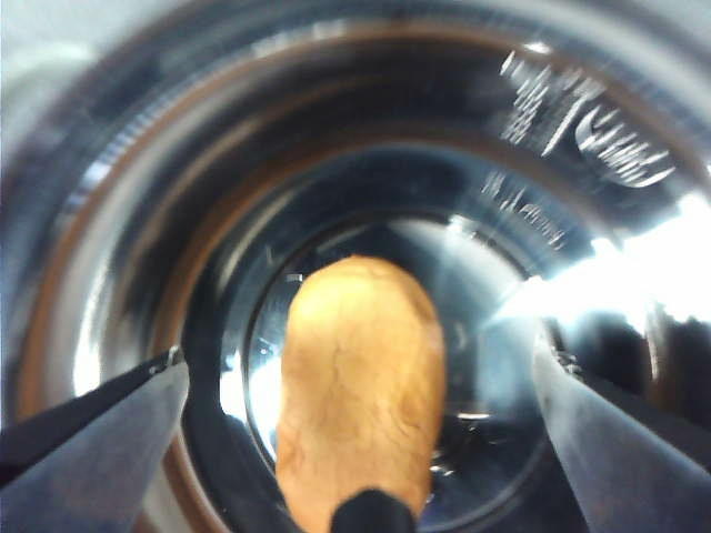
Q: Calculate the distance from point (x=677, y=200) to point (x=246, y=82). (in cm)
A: About 12.8 cm.
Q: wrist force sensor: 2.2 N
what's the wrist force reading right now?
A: 2.2 N
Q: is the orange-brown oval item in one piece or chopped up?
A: in one piece
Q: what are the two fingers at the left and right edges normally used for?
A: gripping objects
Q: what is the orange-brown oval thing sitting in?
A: a shiny round metal bowl or pot
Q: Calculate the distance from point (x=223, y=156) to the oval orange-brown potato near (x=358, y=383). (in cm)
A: About 9.6 cm.
